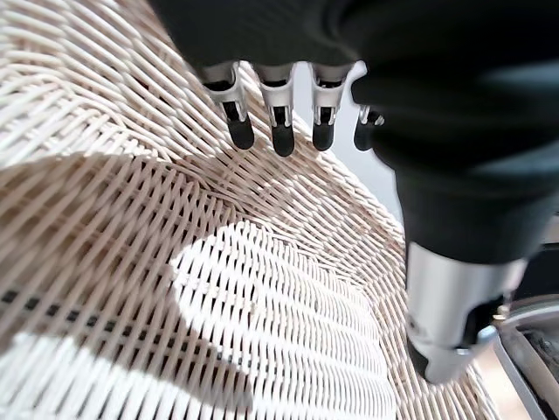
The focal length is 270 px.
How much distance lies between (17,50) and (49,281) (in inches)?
3.69

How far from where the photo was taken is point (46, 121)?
0.11 metres

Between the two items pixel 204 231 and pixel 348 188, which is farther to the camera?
pixel 348 188

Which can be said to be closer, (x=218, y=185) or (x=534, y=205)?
(x=534, y=205)

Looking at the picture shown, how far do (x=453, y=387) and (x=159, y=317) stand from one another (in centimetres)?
20.4

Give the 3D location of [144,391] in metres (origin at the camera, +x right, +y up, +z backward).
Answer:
(-0.047, -0.056, -0.091)

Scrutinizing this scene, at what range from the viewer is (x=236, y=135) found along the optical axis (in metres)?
0.13

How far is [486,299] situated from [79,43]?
0.17 meters

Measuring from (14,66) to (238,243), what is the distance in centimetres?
12.0

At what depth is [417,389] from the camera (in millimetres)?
200

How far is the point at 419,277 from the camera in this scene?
6.6cm

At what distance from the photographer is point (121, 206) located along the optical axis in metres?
0.12

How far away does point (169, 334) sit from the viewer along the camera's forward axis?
0.346 ft

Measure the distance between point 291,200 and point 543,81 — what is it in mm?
146

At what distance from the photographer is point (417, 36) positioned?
4.4 centimetres

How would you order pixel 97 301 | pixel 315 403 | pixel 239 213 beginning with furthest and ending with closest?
pixel 239 213
pixel 315 403
pixel 97 301

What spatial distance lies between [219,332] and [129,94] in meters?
0.12

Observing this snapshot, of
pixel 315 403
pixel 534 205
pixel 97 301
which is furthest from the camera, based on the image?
pixel 315 403

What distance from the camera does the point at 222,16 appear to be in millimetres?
61

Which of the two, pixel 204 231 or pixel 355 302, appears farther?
pixel 355 302

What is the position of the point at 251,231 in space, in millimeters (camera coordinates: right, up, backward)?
(-21, -4, -174)

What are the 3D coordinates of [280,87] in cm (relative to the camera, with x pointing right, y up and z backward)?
(-0.1, 5.4, -10.9)

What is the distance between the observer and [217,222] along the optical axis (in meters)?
0.15
